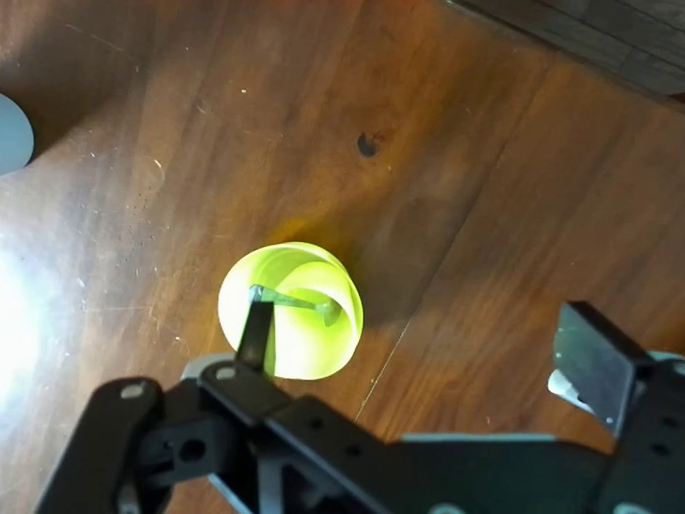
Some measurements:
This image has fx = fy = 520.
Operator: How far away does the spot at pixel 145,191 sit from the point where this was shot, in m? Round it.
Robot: Around 0.45 meters.
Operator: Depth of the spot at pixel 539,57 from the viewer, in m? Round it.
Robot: Around 0.39 meters.
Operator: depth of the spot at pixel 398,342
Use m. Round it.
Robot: Around 0.48 meters.
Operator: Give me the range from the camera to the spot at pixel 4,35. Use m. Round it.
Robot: Around 0.42 meters.
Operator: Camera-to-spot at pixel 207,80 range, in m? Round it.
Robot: Around 0.42 meters.
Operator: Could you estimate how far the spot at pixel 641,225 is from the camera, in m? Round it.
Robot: Around 0.42 meters.
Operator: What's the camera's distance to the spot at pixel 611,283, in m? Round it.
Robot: Around 0.44 meters.
